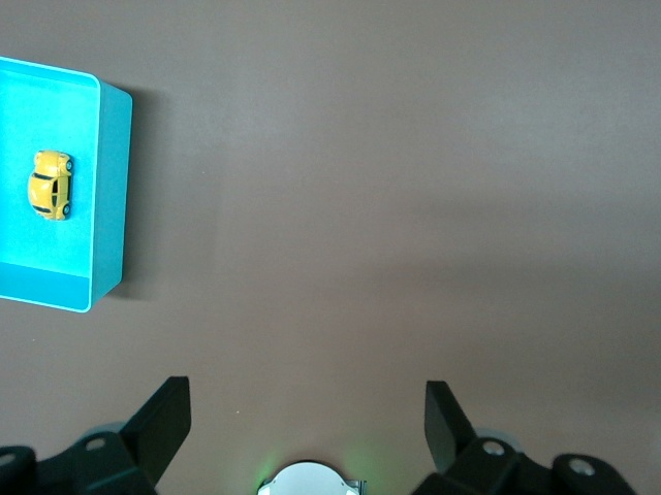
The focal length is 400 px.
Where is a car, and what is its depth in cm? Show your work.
Position in the image: (51, 185)
Endpoints: (47, 218), (51, 150)
Span in the image = √((51 - 47)² + (218 - 150)²) = 68 px
Real span ≈ 10.2 cm
Depth = focal length × real span / span in the image = 400 × 10.2 / 68 = 60.0 cm
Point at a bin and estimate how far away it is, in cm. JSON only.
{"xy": [108, 185], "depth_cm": 56.0}
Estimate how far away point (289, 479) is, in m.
0.713
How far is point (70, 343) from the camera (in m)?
0.686
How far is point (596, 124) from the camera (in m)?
0.588
